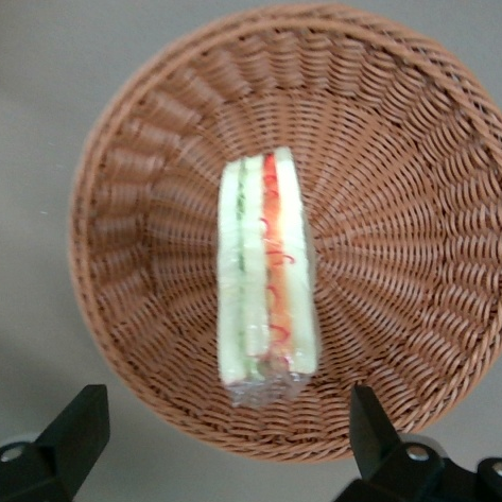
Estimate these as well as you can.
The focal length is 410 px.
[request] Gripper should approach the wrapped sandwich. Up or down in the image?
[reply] up
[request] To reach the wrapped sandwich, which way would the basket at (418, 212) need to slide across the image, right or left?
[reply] left
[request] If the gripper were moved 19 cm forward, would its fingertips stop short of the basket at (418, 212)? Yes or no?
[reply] no
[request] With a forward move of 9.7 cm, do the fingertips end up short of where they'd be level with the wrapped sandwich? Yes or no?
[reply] no
